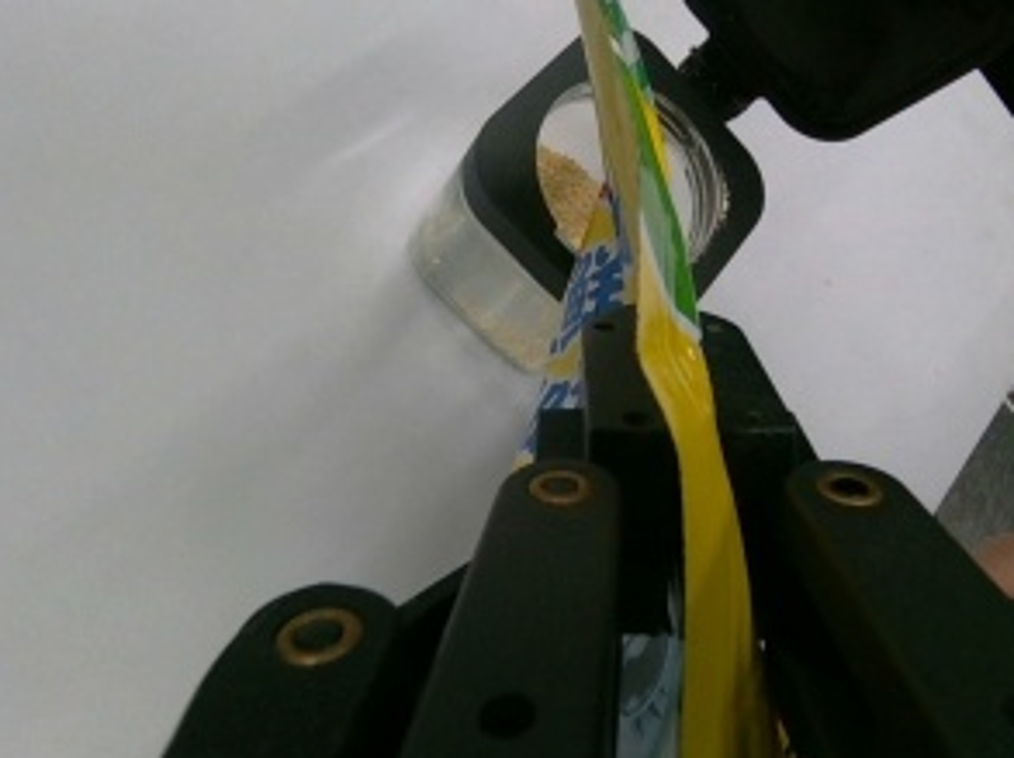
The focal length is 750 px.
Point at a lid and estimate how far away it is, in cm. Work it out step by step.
Location: (849, 25)
Edges: (707, 41), (1005, 41)
Apparent size = 1005 − 707 = 298 px
Real size ≈ 7.7 cm
Depth = focal length × real size / apparent size = 750 × 7.7 / 298 = 19.4 cm
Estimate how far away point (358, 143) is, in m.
0.258
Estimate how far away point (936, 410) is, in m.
0.353
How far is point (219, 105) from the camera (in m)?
0.241
